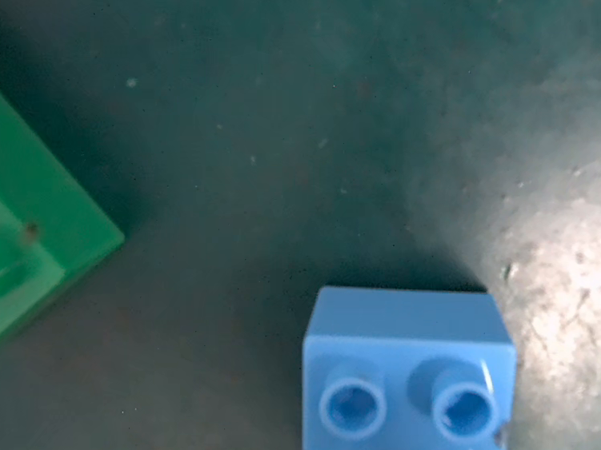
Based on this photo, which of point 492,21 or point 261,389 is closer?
point 492,21

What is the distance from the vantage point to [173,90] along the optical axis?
3.66 inches

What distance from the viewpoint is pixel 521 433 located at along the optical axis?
96 millimetres

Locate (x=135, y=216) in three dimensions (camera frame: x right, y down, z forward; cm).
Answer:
(-2.7, -0.1, 9.9)

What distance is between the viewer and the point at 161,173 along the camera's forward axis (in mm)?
97

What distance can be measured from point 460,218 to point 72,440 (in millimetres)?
84

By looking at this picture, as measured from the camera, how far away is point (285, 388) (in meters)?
0.102

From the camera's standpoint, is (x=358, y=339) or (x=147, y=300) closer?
(x=358, y=339)

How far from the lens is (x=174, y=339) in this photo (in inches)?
4.10

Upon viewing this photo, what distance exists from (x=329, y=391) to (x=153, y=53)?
0.057 meters

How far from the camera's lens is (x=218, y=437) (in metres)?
0.107

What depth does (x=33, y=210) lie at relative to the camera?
0.286 ft

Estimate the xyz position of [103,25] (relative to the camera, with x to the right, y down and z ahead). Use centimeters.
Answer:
(-3.0, -2.9, 9.3)

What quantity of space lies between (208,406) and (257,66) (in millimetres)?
59

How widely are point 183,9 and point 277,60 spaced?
0.052 ft

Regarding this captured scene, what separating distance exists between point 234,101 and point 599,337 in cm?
7.5

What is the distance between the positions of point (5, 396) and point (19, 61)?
2.28 inches

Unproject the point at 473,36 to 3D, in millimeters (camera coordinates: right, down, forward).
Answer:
(28, -28, 82)

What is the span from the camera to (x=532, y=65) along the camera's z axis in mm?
81

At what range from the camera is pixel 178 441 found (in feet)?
0.358

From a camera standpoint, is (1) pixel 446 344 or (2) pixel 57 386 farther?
(2) pixel 57 386
